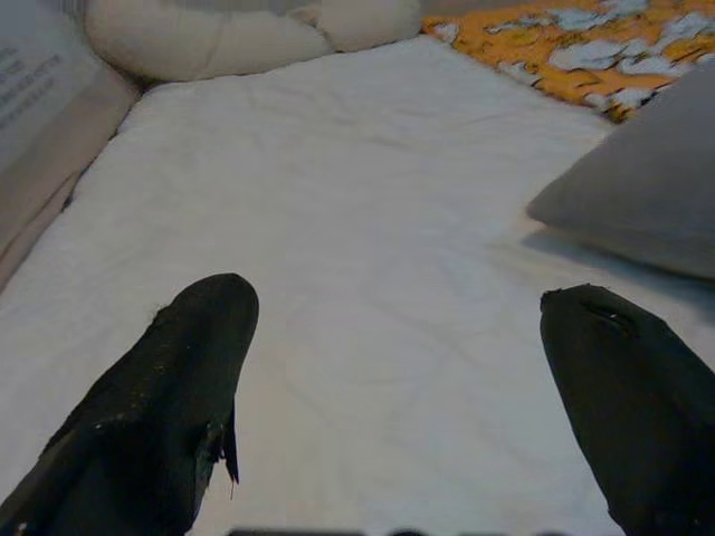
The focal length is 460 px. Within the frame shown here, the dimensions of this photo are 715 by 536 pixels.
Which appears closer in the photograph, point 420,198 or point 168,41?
point 420,198

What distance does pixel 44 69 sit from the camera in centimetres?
70.0

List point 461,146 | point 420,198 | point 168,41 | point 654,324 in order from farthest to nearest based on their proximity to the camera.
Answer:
point 168,41 > point 461,146 > point 420,198 > point 654,324

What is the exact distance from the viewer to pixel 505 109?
27.38 inches

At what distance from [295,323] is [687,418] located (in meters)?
0.333

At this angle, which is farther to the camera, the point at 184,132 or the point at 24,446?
the point at 184,132

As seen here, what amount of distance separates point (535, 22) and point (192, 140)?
2.674 feet

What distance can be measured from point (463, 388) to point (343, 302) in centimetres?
12.8

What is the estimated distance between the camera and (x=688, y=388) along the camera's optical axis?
0.064 metres

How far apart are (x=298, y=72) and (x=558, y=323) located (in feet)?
3.206

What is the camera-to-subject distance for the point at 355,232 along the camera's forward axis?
1.569 feet

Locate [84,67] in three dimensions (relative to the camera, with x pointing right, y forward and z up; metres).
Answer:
(-0.496, 0.818, 0.369)

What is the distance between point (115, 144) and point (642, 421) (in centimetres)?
84.2

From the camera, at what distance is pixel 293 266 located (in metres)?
0.441

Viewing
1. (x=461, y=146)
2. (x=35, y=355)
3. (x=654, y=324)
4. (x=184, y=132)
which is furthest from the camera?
(x=184, y=132)

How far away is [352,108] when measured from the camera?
2.520 feet

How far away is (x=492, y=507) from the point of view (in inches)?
10.17

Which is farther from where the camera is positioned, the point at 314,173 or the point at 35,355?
the point at 314,173

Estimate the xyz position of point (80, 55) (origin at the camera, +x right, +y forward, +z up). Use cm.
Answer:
(-50.7, 82.6, 39.6)

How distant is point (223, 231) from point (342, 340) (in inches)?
8.67

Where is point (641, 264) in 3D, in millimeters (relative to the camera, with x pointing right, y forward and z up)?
(242, 394, 8)

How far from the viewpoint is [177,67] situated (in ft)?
3.161

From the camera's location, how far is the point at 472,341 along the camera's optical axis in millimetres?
349
